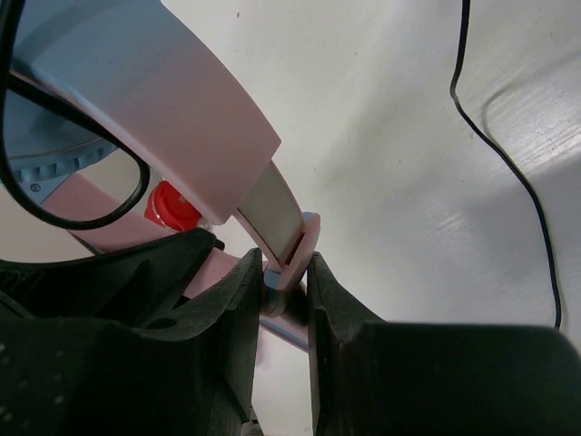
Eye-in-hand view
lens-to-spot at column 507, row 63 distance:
21 cm
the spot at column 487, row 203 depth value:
23 cm
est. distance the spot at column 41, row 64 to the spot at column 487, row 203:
24 cm
